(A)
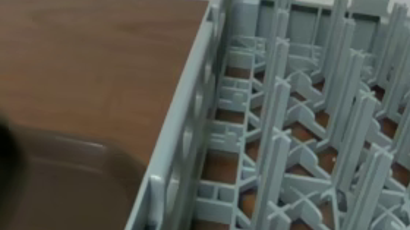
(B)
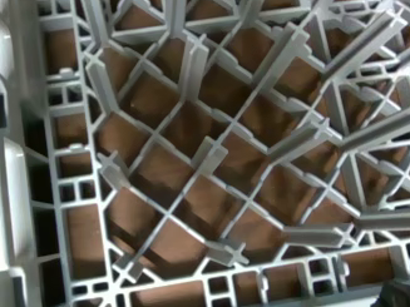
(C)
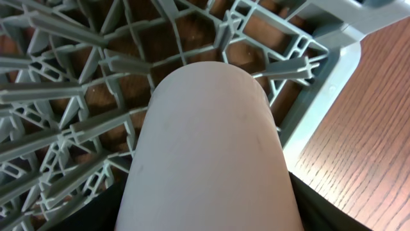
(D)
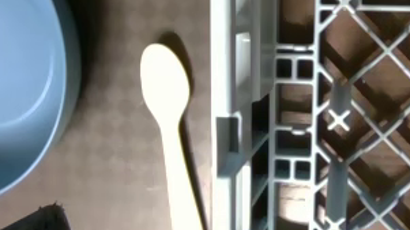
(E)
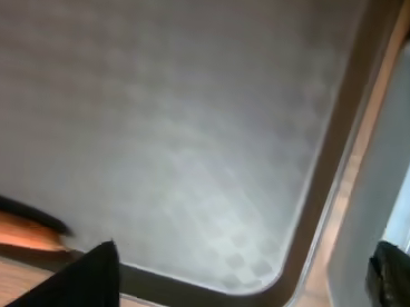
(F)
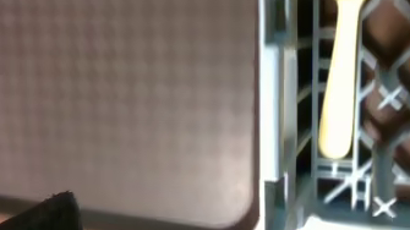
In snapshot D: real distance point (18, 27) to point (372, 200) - 28 cm
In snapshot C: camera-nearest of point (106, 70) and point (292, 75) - Point (292, 75)
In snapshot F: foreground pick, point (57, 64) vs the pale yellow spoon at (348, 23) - The pale yellow spoon at (348, 23)
